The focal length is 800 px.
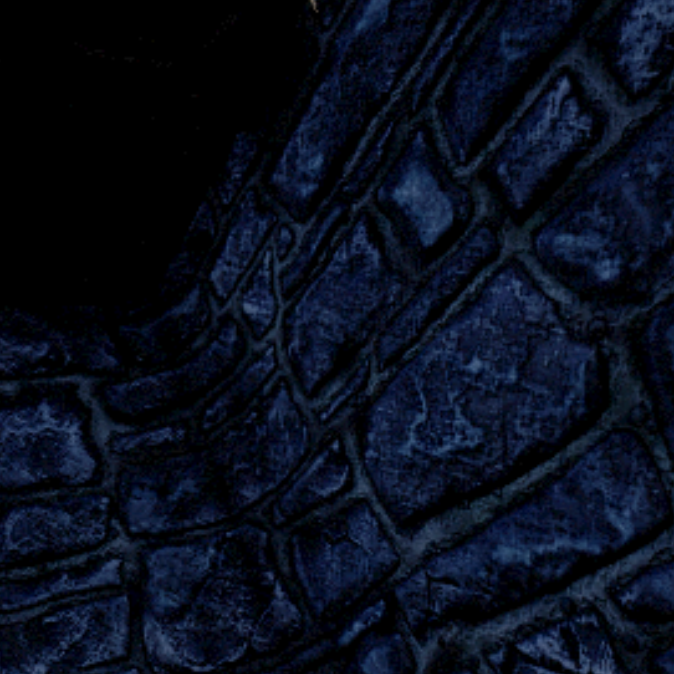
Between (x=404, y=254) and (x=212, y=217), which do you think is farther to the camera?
(x=212, y=217)

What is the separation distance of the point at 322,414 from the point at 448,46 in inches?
65.2

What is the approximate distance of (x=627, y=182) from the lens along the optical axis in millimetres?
2469

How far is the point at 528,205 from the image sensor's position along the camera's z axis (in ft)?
9.04

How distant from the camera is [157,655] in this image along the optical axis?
3.59 metres

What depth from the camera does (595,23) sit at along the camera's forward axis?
2.55 m

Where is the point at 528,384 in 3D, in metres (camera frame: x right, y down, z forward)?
(0.65, 0.17, 2.77)

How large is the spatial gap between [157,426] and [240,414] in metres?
0.49

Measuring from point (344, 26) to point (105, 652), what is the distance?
9.72 ft

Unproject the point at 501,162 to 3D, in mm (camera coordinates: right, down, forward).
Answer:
(570, -604, 2848)

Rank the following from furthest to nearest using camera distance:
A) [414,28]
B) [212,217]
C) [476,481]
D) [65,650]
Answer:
1. [212,217]
2. [65,650]
3. [414,28]
4. [476,481]

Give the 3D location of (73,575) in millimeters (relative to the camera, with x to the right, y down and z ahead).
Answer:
(-1233, 1118, 3617)

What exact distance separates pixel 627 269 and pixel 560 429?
0.56 metres

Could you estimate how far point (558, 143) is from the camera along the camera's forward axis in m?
2.66

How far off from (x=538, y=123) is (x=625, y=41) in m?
0.36

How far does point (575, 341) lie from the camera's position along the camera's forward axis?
262 centimetres

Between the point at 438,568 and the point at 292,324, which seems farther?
the point at 292,324

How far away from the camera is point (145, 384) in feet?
14.7

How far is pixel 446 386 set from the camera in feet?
10.1

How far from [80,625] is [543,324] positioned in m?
2.41

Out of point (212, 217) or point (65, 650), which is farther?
point (212, 217)

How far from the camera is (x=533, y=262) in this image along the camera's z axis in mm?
2744

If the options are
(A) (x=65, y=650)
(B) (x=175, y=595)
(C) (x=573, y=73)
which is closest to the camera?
(C) (x=573, y=73)
